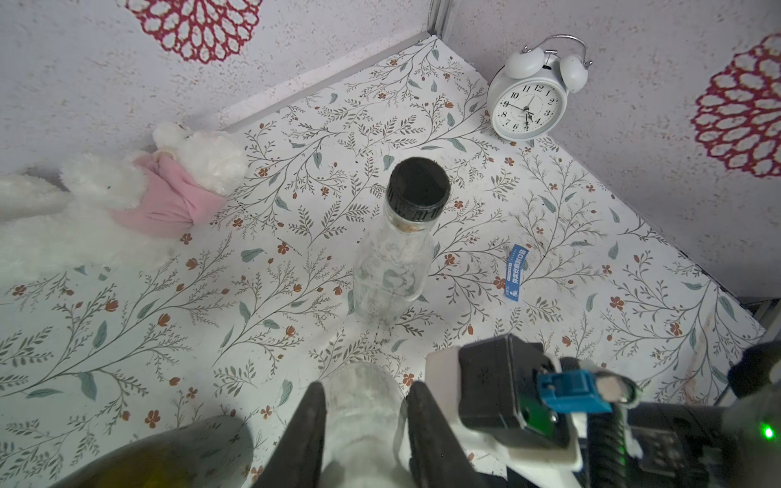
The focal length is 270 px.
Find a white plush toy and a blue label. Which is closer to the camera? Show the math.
White plush toy: at (134, 202), depth ~ 28.2 cm
Blue label: at (519, 251), depth ~ 39.6 cm
Depths: 28.2 < 39.6
Closer to the camera: white plush toy
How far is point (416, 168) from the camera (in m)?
0.130
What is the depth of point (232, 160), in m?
0.348
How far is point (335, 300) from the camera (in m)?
0.362
